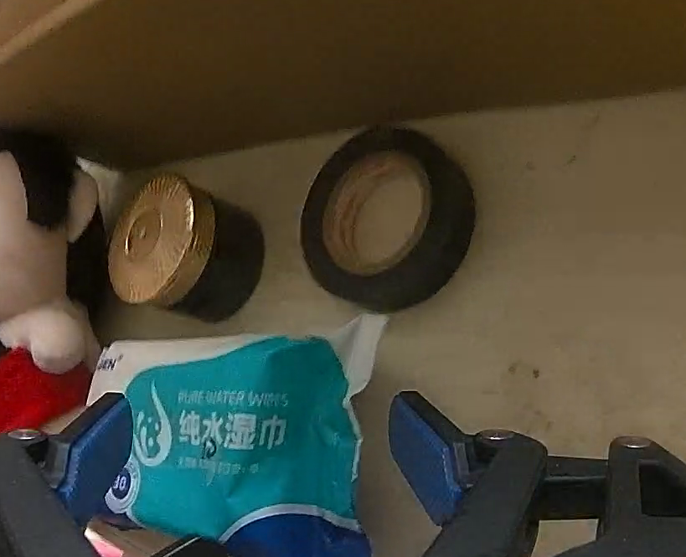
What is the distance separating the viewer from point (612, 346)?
16.9 centimetres

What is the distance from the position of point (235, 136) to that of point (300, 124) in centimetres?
3.8

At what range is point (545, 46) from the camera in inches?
6.36

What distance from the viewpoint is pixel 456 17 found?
15.7cm

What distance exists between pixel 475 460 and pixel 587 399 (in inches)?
3.25

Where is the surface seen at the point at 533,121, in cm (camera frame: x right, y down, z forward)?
(6.7, -5.3, 20.3)

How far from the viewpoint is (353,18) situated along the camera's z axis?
16.5cm

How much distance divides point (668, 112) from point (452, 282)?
92mm

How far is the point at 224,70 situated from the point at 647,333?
16.3 cm

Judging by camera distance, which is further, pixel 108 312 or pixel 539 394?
pixel 108 312

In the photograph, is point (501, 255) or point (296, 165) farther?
point (296, 165)

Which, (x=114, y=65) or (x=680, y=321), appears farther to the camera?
(x=114, y=65)

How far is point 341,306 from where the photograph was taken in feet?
0.774

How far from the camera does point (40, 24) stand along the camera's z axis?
19.7 cm

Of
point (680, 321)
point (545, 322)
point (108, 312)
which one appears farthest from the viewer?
point (108, 312)

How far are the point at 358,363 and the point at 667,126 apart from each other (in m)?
0.132

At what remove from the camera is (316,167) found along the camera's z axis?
0.259 metres

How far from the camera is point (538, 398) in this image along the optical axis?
179 mm

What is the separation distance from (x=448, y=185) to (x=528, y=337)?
56 mm

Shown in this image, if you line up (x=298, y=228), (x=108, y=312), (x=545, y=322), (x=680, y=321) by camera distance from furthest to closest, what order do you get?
(x=108, y=312) → (x=298, y=228) → (x=545, y=322) → (x=680, y=321)

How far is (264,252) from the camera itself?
26.7 cm

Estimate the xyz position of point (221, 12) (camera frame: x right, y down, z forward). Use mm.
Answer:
(-35, -79, 170)

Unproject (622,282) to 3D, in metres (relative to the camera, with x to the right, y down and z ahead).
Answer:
(0.083, 0.002, 0.172)
